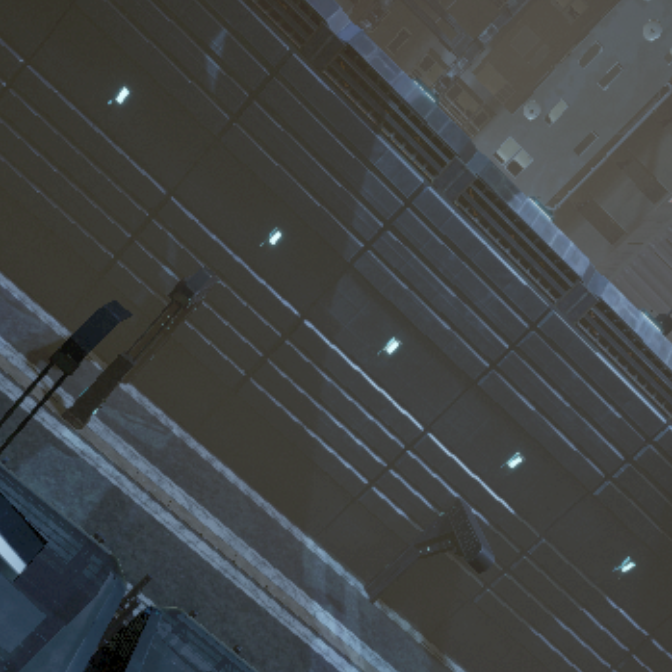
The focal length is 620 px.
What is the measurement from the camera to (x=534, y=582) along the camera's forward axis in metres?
23.1

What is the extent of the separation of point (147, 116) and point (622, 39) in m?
24.6

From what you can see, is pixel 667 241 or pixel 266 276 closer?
pixel 266 276

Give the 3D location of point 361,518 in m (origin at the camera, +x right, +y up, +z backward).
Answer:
(0.88, -6.81, -22.72)

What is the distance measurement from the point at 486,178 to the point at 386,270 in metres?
4.54

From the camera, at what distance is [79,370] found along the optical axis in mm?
19493

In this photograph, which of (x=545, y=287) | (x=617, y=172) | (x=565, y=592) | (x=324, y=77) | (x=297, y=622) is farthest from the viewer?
(x=617, y=172)

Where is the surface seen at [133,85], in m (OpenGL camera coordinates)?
(-6.56, 8.03, -19.82)

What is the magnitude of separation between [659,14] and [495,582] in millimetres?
28219

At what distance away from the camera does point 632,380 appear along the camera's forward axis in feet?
73.3

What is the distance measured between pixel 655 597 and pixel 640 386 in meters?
8.32

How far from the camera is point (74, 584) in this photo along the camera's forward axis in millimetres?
11249

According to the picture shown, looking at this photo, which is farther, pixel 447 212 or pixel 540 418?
pixel 540 418

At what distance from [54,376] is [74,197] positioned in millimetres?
6188

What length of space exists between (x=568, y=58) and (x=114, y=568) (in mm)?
31178

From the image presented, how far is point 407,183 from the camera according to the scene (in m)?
20.4

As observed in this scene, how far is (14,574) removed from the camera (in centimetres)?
488

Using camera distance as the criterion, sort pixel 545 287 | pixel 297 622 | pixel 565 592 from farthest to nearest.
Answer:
1. pixel 565 592
2. pixel 545 287
3. pixel 297 622

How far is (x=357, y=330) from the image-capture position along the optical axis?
21419mm

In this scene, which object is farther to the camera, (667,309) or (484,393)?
(667,309)

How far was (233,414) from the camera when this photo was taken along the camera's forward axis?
21887 millimetres

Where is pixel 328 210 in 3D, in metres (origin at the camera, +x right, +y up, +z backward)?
(-0.31, 4.12, -20.55)

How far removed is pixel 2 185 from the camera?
2008 cm
